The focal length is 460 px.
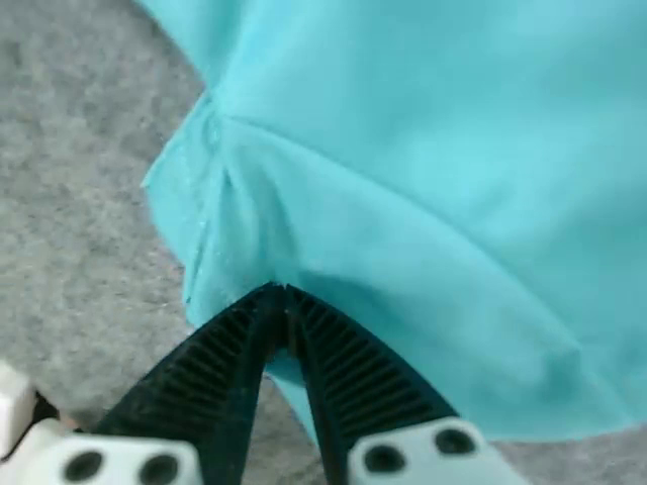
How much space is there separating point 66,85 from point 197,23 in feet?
0.123

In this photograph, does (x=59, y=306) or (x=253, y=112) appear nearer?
(x=253, y=112)

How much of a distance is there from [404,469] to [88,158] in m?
0.102

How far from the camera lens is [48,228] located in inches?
4.93

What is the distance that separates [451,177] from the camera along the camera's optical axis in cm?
11.1

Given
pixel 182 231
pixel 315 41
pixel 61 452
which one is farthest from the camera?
pixel 182 231

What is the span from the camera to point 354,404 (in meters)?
0.089

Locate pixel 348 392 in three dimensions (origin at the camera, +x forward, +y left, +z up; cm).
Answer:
(9.1, -0.6, -3.1)

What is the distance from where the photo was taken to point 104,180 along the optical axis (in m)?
0.119

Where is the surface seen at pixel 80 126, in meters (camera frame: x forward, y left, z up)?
(0.113, 0.058, 0.027)

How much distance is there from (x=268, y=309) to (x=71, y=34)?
0.078 meters

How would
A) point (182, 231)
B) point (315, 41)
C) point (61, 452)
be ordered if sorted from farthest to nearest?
point (182, 231), point (315, 41), point (61, 452)

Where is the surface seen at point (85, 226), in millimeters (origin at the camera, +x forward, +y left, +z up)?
(125, 63, 3)

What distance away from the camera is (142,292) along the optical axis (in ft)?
0.440

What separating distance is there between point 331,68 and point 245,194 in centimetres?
3.6

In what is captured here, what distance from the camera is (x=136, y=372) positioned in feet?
0.478

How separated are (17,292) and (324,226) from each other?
0.091 meters

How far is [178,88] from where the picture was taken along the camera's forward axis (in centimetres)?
11.0

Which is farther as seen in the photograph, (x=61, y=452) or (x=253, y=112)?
(x=253, y=112)

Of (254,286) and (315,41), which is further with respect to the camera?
(254,286)

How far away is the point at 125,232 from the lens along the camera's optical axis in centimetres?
12.6

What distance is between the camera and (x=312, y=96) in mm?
104
